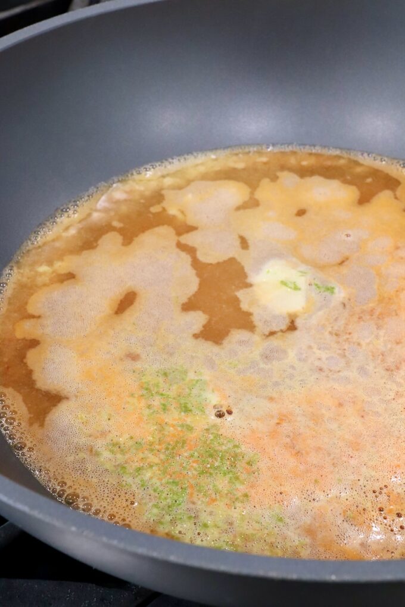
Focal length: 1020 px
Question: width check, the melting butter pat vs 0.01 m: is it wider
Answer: yes

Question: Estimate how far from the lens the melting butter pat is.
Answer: 0.510 m

